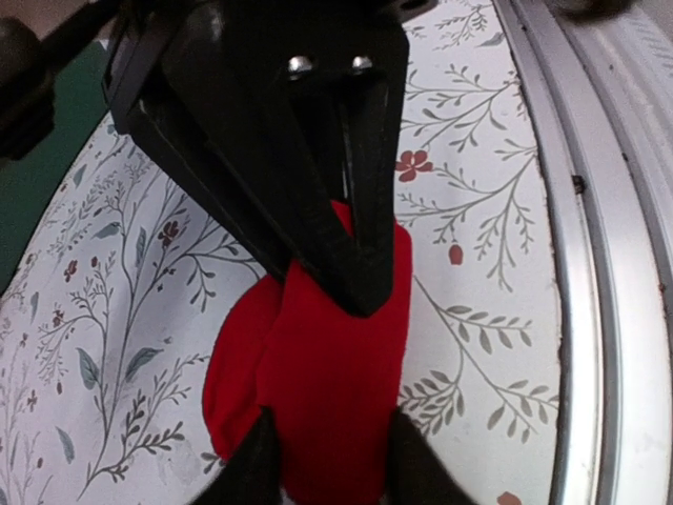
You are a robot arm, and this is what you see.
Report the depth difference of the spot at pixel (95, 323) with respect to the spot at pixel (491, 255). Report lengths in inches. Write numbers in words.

Two inches

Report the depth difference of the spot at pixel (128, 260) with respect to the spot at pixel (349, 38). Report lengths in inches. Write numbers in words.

Four inches

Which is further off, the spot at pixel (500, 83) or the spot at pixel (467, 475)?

The spot at pixel (500, 83)

